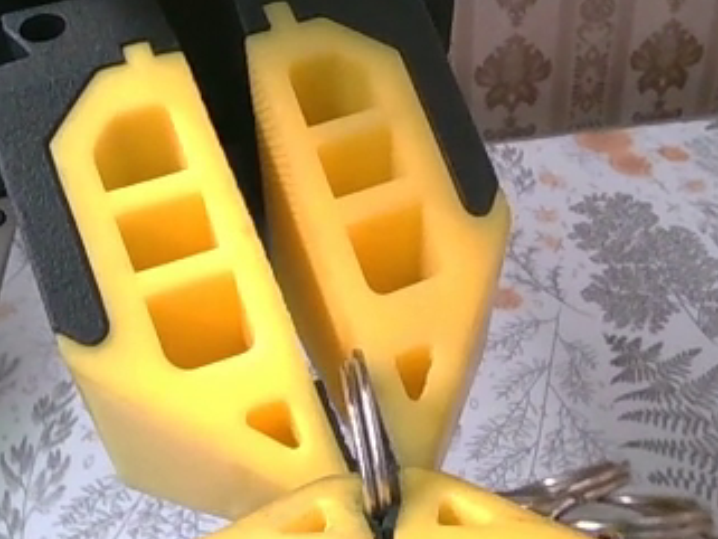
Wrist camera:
### Order pixel (361, 253) and pixel (716, 528) by distance to the camera: which is closest? Tell me briefly.
Pixel (361, 253).

### What is the depth value of pixel (220, 392)? Tell me briefly.
Approximately 101 millimeters.

### Give the depth of pixel (307, 519) relative to the camera. Tell me briefly.
Maybe 83 millimeters.

### please estimate depth for pixel (347, 1)
Tell me briefly.
About 121 millimeters.

### Distance, pixel (347, 1) to pixel (716, 528)? Tell me briefly.
370 millimeters

### What depth would a depth sensor at the camera report for pixel (166, 224)? Tell me briefly.
109 millimeters, roughly.

### is pixel (101, 177) further away than 40 millimeters from cam
yes

